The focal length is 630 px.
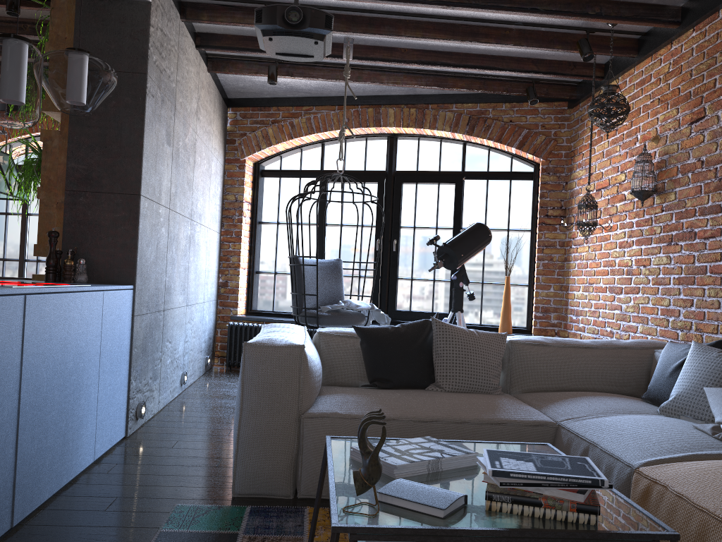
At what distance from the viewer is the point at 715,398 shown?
2.44m

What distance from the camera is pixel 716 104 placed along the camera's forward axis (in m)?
3.54

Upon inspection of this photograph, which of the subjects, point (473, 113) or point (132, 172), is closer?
point (132, 172)

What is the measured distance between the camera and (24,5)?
4082 mm

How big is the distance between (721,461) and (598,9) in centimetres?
288

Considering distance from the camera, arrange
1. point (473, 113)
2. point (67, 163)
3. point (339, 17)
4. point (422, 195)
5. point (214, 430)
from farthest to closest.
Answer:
point (422, 195) → point (473, 113) → point (339, 17) → point (214, 430) → point (67, 163)

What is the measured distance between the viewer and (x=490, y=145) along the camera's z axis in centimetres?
598

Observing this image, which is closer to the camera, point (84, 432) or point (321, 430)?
point (321, 430)

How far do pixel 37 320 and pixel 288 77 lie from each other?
3544mm

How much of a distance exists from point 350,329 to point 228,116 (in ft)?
12.3

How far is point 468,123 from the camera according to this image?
19.1 ft

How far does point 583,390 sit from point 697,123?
1.75 metres

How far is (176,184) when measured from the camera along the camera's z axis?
429 centimetres

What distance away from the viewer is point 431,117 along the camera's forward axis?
5.91m

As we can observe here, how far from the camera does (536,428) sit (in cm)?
269

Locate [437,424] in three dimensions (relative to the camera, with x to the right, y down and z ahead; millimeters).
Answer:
(325, 635, 2658)

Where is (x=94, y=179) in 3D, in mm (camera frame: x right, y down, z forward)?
(-1462, -524, 3433)

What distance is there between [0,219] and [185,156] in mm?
40126

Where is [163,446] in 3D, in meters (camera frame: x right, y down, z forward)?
(-1.05, 0.91, 3.32)

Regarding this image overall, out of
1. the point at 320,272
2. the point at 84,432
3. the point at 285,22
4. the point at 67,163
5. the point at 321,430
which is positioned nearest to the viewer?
the point at 321,430

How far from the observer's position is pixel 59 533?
2168mm

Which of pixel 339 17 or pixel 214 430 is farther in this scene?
pixel 339 17

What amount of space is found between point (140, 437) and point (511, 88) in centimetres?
402
